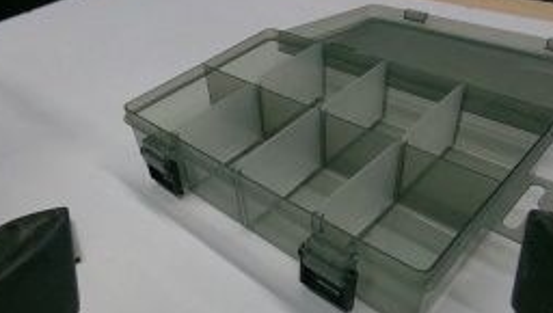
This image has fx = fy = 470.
The distance from the camera to pixel (210, 249) is 23.7 cm.
The Euclidean distance from pixel (204, 307) to pixel (124, 11) measures 40.3 cm.
Comparing pixel (189, 162) with pixel (491, 283), the object at greater depth is pixel (189, 162).
Along the camera's viewing axis, pixel (519, 22) is 41.6 cm out.
The offset in depth of pixel (363, 16) relative to pixel (204, 307) is 21.2 cm.
In this image, the depth of pixel (124, 11) is roughly 51.5 cm.
